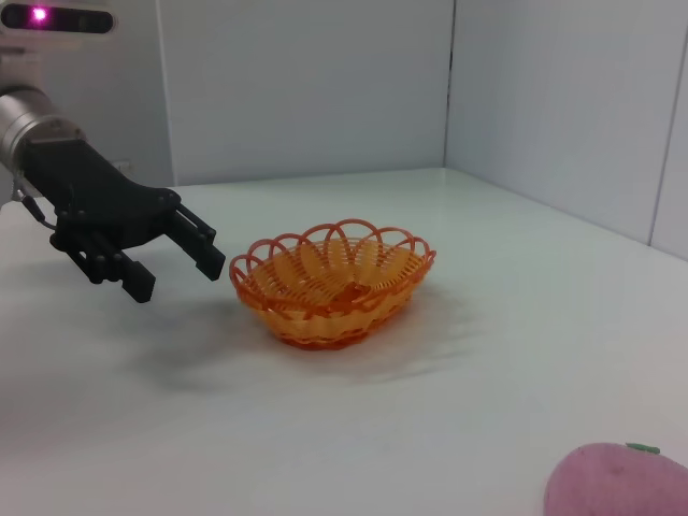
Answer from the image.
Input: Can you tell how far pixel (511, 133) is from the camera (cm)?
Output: approx. 82.9 cm
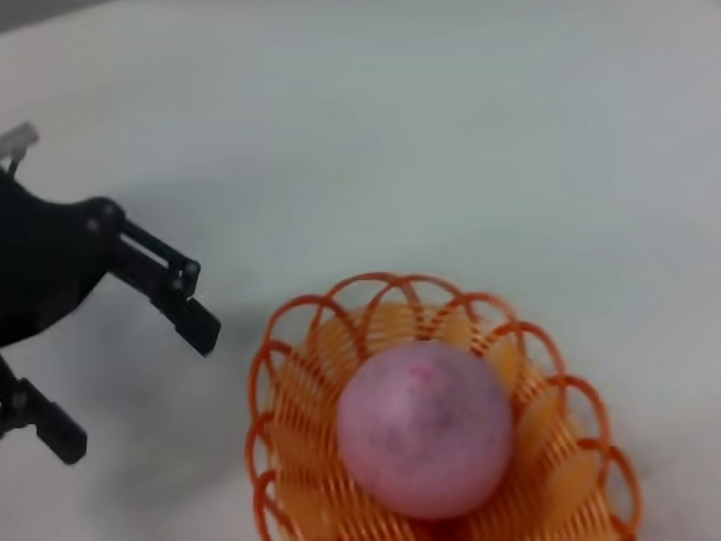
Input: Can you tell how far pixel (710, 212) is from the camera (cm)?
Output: approx. 41.5 cm
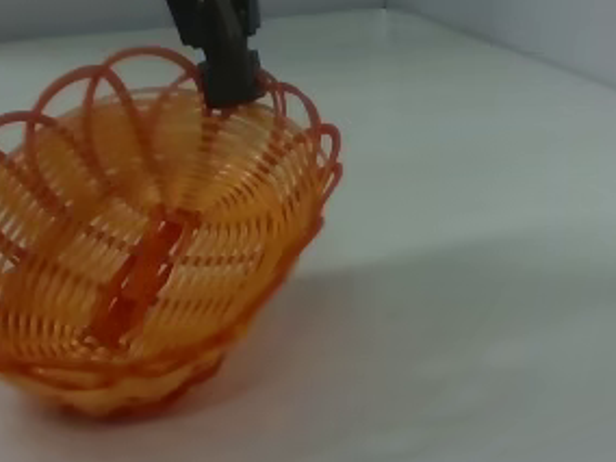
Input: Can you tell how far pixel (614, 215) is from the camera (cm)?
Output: approx. 56.5 cm
